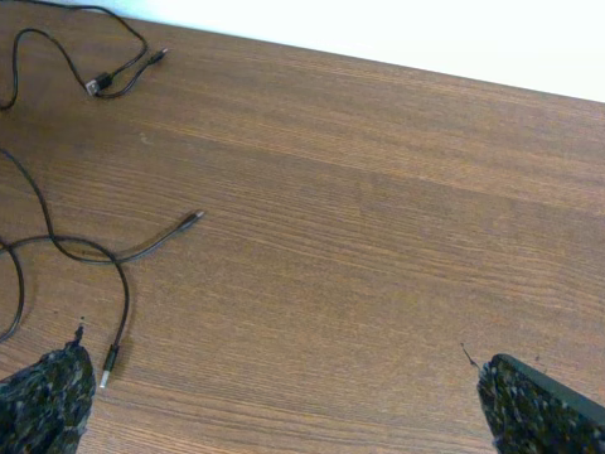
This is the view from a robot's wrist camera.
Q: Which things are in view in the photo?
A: Black cables with plugs, a brown wood-grain surface, two dark gripper tips
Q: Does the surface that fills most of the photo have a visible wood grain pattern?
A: Yes, the surface shows a wood grain pattern.
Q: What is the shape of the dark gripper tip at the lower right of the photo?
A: It has a rounded end.
Q: Out of pixel (288, 377) and pixel (343, 184), which is closer in?
A: Pixel (288, 377).
Q: What depth does the camera see pixel (338, 341) at in centimetres? No need to be exact. Spell it out.
A: Thirty-seven centimetres.
Q: Estimate how far from the lens the single metal-tipped plug at (193, 217) is. Measure in centimetres. No need to be exact. Spell it out.
A: Forty centimetres.
